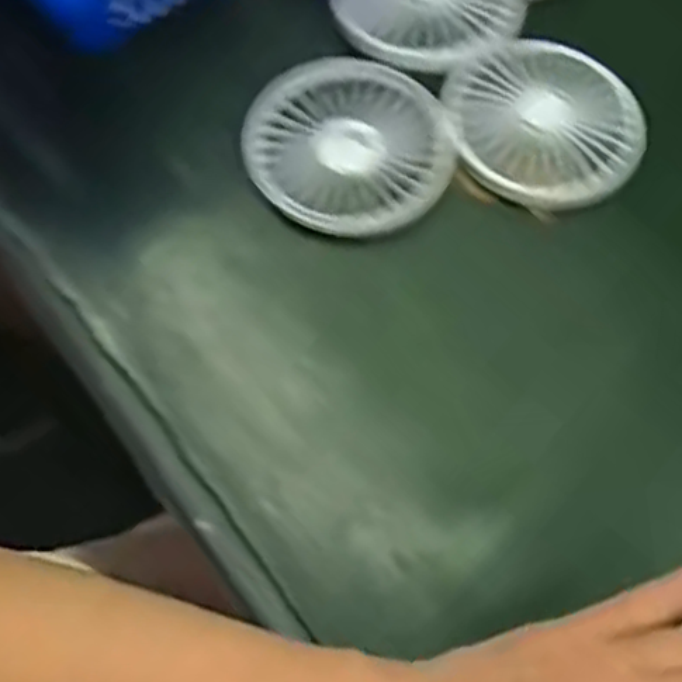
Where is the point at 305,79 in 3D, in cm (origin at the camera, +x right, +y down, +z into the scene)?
(-1.6, -12.2, 43.6)

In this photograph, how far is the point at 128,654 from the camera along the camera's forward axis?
29.8cm

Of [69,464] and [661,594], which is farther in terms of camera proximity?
[69,464]

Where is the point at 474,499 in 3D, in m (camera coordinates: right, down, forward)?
(0.053, 0.063, 0.372)

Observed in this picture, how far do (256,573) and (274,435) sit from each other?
0.181 ft

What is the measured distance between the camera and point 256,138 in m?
0.427

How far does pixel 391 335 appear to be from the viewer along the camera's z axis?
39.8 centimetres

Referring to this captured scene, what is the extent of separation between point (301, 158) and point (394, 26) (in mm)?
82

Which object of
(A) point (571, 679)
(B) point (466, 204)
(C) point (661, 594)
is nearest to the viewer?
(A) point (571, 679)

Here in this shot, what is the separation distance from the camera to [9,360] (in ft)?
3.609

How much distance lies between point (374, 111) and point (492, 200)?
70mm

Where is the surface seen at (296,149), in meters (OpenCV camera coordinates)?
(-0.020, -0.087, 0.424)

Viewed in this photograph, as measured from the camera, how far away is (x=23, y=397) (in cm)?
110.7

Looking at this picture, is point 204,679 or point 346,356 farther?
point 346,356

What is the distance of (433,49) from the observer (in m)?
0.439

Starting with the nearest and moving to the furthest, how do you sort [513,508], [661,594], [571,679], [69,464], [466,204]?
[571,679] < [661,594] < [513,508] < [466,204] < [69,464]

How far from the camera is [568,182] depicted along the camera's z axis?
420 millimetres

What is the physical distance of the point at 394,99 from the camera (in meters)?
0.436

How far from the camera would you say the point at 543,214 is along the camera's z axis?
0.419m

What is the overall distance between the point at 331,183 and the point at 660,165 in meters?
0.149

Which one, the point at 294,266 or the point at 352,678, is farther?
the point at 294,266

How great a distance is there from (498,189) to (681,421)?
0.421 feet

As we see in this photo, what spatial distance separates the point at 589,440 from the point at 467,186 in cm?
12.4
